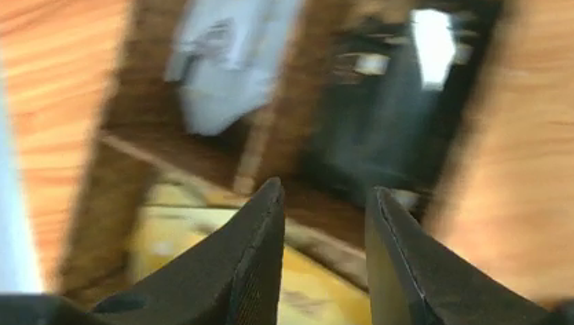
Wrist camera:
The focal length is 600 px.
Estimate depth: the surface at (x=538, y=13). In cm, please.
The depth is 31.3 cm.
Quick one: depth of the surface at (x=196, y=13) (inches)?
It's roughly 14.3 in from the lens.
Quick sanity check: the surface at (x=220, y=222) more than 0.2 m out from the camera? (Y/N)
Y
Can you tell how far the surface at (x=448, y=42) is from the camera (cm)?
Depth: 32.0 cm.
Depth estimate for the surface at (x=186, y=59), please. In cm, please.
Somewhere near 36.9 cm.
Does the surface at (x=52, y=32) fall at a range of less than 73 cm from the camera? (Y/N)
Y
